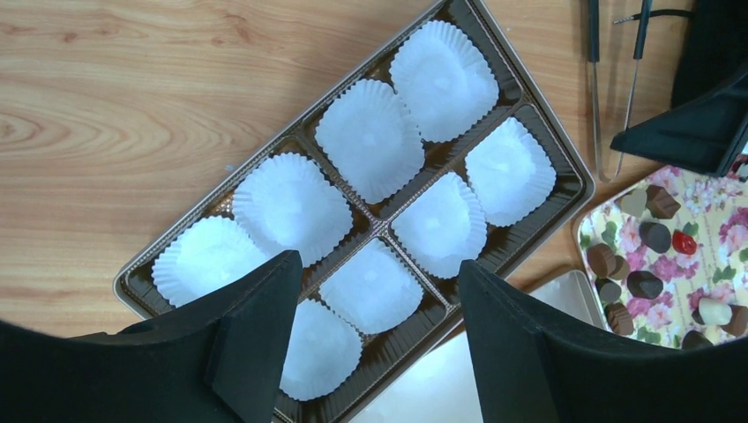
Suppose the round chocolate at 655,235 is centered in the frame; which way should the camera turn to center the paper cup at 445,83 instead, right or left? Left.
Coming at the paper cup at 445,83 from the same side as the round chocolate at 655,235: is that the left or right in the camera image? Right.
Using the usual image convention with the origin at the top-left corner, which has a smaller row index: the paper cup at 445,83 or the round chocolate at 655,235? The paper cup.
